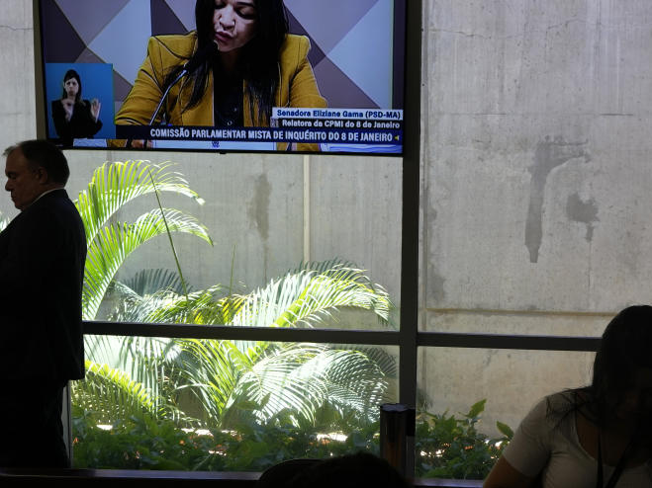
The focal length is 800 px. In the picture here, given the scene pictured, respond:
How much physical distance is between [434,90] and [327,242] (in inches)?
34.0

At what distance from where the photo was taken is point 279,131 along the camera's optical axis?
3.44 metres

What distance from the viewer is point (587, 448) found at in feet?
5.60

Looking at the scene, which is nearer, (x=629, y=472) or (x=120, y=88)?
(x=629, y=472)

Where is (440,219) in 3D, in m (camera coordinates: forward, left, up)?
(3.70, -0.54, 0.11)

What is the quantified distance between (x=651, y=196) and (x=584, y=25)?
2.76 feet

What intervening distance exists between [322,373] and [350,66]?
141 cm

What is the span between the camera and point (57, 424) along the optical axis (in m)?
2.98

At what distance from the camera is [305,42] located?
134 inches

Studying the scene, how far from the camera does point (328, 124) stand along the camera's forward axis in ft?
11.2

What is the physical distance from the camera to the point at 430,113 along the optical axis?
3.65 meters

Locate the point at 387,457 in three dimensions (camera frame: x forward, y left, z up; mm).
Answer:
(2441, -189, -656)

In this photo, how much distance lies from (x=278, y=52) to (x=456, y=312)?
143 cm

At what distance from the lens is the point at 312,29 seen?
11.1 ft

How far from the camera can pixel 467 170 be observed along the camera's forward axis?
12.1ft

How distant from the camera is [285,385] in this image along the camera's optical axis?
3747mm

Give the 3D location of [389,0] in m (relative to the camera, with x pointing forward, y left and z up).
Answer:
(3.30, -0.27, 1.02)

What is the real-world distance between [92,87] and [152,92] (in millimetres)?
270

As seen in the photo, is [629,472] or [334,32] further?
[334,32]

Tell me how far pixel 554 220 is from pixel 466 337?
0.68 m
